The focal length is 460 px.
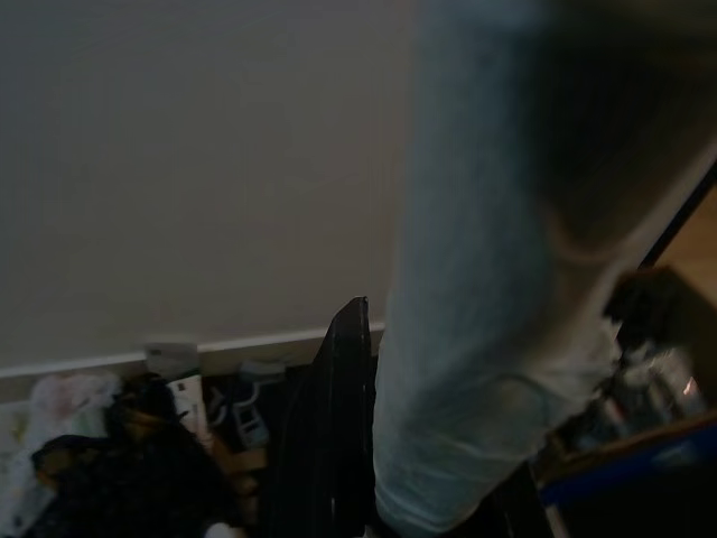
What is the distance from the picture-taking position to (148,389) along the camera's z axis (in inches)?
26.97

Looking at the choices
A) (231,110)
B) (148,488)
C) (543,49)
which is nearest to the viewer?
(543,49)

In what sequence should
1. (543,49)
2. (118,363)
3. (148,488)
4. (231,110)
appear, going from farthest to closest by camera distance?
(118,363) > (148,488) > (231,110) > (543,49)

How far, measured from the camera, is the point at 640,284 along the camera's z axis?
826 mm

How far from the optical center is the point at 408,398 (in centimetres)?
6.0

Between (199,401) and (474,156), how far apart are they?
2.483 feet

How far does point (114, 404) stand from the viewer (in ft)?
2.183

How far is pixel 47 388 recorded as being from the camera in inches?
27.27

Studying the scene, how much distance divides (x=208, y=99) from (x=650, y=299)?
0.793 metres

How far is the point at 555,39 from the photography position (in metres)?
0.039

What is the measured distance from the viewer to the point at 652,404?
2.378ft

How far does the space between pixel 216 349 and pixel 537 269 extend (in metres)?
0.754

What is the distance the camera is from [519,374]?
0.055 meters

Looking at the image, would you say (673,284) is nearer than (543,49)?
No

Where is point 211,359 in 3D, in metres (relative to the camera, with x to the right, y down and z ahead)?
(-0.250, 0.153, 0.752)

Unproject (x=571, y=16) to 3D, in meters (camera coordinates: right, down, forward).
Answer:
(0.018, -0.022, 0.040)

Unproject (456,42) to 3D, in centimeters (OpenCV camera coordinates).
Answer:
(0.9, -2.1, 4.3)

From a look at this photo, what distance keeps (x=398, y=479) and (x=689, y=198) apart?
853 mm

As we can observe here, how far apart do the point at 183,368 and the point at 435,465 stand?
75.0cm

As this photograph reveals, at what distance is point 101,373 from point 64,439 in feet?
0.381

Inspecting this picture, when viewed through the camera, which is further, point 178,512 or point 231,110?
point 178,512

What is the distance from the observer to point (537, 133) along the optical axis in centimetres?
4.0

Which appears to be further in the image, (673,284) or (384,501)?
(673,284)
